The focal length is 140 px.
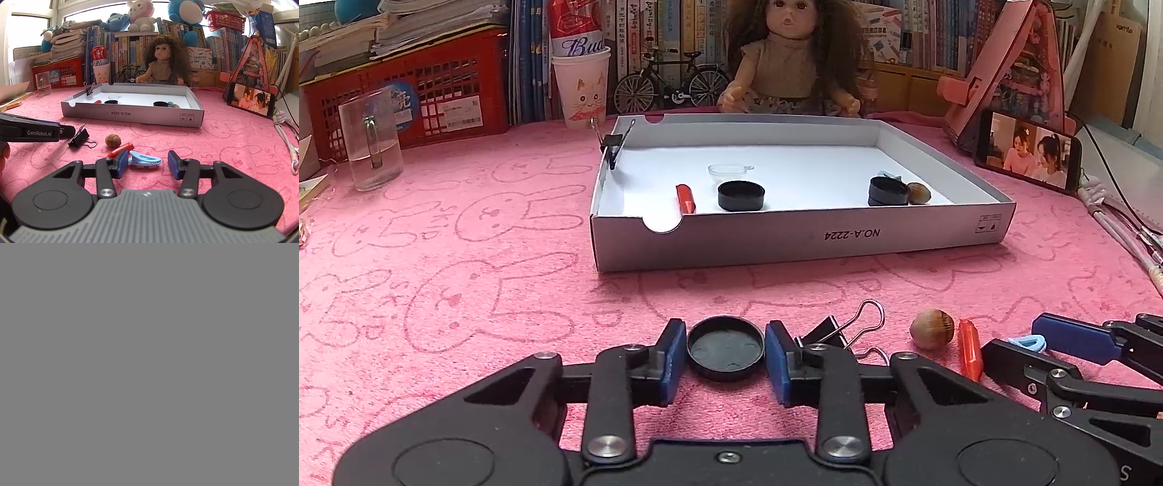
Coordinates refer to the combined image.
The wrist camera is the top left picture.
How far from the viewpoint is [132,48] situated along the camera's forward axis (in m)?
0.603

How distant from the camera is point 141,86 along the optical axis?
17.99 inches

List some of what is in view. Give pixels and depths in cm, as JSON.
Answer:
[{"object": "blue clip", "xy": [144, 160], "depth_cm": 15.3}, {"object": "nut", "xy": [113, 141], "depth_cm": 18.2}, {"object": "binder clip", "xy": [79, 138], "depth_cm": 18.9}]

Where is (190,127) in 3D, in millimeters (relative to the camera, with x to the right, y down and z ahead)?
(81, 16, 253)

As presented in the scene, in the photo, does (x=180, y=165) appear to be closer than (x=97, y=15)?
Yes

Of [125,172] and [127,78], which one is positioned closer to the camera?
[125,172]

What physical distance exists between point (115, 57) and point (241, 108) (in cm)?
57.2

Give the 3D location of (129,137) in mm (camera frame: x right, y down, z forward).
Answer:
(-28, 29, 216)

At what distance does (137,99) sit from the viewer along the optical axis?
15.54 inches

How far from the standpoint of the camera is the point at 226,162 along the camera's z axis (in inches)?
6.37

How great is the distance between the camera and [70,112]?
273 mm

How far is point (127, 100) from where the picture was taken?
0.392 meters

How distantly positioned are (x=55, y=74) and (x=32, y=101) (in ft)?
0.850

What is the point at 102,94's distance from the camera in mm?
447

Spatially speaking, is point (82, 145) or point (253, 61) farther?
point (253, 61)

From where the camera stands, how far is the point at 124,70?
0.617 metres

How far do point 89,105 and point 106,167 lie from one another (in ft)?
0.674

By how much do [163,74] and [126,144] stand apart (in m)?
0.405
